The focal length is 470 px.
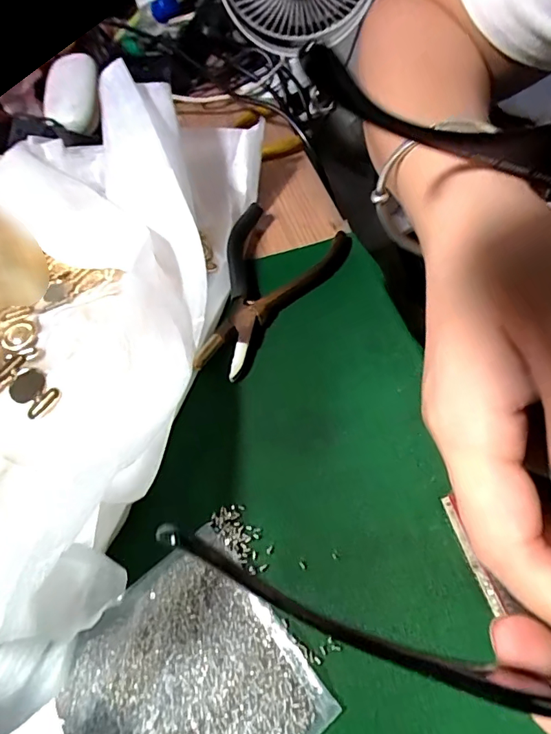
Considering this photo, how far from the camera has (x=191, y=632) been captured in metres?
0.197

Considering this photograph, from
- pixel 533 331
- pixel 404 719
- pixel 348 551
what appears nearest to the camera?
pixel 533 331

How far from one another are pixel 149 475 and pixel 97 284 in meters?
0.144

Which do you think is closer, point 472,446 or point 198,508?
point 472,446

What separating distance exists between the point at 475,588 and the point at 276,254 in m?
0.242

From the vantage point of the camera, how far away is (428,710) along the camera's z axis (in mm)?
177

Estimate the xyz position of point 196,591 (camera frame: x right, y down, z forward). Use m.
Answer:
(-0.034, 0.098, 0.206)

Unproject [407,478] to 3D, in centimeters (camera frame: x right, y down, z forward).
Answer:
(6.5, 5.5, 23.1)

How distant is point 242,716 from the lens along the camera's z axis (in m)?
0.179

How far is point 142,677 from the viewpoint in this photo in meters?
0.189

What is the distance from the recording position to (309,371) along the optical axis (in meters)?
0.281

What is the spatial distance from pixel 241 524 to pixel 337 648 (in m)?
0.067

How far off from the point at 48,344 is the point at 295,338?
0.150 meters

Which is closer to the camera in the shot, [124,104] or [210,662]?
[210,662]

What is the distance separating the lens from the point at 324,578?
21.0 centimetres

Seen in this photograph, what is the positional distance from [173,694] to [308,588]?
0.067 meters

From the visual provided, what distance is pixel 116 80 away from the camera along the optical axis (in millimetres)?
302

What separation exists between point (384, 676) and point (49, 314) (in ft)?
0.869

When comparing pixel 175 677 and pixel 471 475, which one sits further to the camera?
pixel 175 677

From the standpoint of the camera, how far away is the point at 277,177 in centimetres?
40.9

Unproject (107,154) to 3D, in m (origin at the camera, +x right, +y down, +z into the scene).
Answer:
(-0.123, -0.157, 0.346)

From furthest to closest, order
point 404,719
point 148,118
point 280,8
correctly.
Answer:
point 280,8, point 148,118, point 404,719

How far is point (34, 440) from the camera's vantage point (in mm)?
243
